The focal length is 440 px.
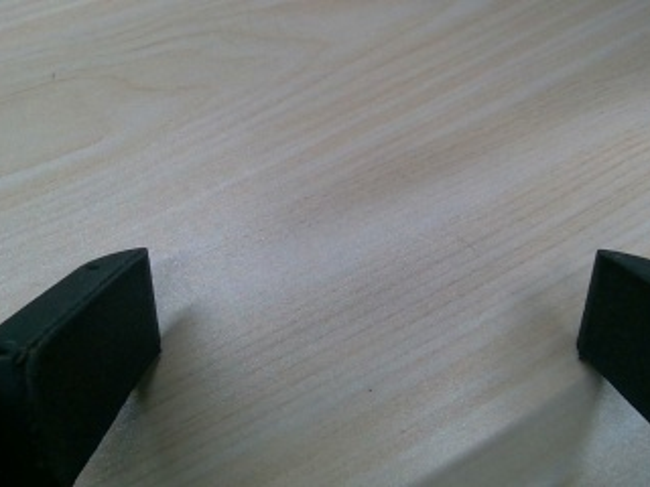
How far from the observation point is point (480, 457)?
9.2 centimetres

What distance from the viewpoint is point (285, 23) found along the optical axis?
14.4 cm

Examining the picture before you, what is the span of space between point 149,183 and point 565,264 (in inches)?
4.30

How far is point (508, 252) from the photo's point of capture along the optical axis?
110 millimetres

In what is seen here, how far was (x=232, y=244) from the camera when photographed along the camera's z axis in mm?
111

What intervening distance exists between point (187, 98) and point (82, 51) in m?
0.041

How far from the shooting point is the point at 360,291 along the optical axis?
10.6 centimetres

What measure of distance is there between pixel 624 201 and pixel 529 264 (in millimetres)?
34

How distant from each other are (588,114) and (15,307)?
16.1 cm

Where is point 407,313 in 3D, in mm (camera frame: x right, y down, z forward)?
(19, 16, 103)

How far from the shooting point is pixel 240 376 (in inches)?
3.85

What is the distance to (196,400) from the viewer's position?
0.096m

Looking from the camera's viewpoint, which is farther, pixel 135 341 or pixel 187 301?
pixel 187 301

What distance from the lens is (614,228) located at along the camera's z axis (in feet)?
0.369

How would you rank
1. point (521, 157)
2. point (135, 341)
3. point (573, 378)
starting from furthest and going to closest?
point (521, 157) > point (573, 378) > point (135, 341)

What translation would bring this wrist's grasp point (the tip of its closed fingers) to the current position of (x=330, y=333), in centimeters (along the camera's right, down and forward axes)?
(-0.9, 1.3, -1.2)

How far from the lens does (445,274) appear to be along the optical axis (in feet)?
0.352

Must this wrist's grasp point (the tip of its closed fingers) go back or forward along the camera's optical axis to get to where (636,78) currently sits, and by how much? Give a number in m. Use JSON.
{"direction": "forward", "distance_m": 0.021}

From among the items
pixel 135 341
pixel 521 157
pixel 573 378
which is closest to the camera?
pixel 135 341

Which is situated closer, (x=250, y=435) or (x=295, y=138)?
(x=250, y=435)

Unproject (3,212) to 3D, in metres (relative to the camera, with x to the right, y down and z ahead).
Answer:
(-0.084, -0.008, 0.114)

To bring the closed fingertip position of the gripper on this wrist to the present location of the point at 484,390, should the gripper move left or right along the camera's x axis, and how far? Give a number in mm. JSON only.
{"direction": "right", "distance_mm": 25}

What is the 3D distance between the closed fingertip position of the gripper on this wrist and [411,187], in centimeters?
2.6

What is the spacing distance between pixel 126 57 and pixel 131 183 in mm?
48

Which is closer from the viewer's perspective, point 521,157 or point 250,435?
point 250,435

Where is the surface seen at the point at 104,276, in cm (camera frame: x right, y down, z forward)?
(-3.6, 0.5, 7.1)

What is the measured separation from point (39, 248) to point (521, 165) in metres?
0.128
